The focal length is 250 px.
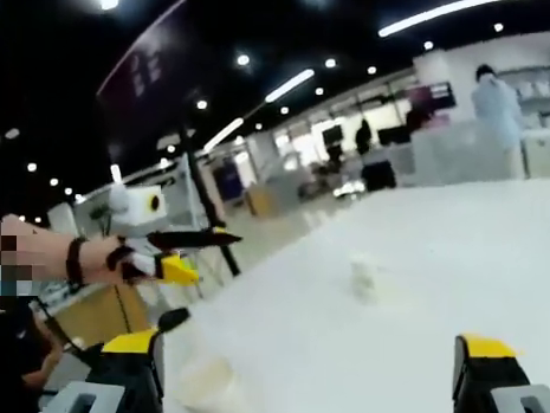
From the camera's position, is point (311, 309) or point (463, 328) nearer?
point (463, 328)

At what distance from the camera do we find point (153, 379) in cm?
7.1

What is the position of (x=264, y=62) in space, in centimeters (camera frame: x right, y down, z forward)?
(-23.7, -235.4, 361.8)

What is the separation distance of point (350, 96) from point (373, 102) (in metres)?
0.525

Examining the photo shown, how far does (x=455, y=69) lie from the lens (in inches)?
127.47

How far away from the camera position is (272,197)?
5449 millimetres

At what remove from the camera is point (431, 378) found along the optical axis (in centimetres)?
19.3

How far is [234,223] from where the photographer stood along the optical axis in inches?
216.53

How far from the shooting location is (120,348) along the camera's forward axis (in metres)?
0.079

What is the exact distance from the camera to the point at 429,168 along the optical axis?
0.972 meters

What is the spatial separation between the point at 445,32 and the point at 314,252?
4.917m

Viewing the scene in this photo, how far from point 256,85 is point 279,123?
1.100 metres

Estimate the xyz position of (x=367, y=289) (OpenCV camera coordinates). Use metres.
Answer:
(0.151, 0.136, 0.378)

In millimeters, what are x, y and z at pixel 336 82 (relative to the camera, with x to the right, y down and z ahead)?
(1279, -2793, 4989)

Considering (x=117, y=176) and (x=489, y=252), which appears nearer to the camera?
(x=489, y=252)

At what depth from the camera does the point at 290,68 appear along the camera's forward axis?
3989mm

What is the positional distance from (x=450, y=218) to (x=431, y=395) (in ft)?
1.827

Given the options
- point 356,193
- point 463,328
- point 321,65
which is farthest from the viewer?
point 356,193

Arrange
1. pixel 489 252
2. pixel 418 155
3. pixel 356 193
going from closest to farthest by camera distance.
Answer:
1. pixel 489 252
2. pixel 418 155
3. pixel 356 193

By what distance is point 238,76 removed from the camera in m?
3.848

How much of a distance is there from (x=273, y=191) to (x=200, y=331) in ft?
16.357

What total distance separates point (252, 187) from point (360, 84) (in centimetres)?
333.6

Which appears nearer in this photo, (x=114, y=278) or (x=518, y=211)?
(x=114, y=278)
